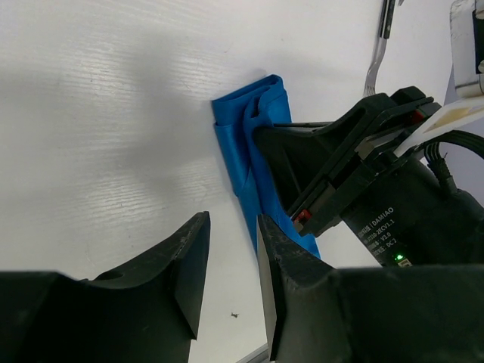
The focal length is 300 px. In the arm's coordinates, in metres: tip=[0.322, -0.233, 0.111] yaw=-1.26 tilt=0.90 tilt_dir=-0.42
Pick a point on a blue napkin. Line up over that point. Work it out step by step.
Blue napkin: pixel (259, 103)
Where the gripper would land: (149, 180)
Error right in the image ~ 0.090 m
Error up in the image ~ 0.056 m
Image right, in the arm's axes = (cos(yaw), sin(yaw)) = (cos(-1.26), sin(-1.26)) = (0.306, -0.952)
Image up, in the arm's axes = (-sin(yaw), cos(yaw)) = (0.952, 0.306)
Move = error right * image right + error up * image up = 0.090 * (0.306, -0.952) + 0.056 * (0.952, 0.306) = (0.081, -0.069) m
New position = tip + move = (0.322, -0.233) + (0.081, -0.069) = (0.403, -0.302) m
Distance to move = sqrt(0.081**2 + (-0.069)**2) = 0.106 m
Already lined up (within 0.02 m)? 0.106 >= 0.02, so no
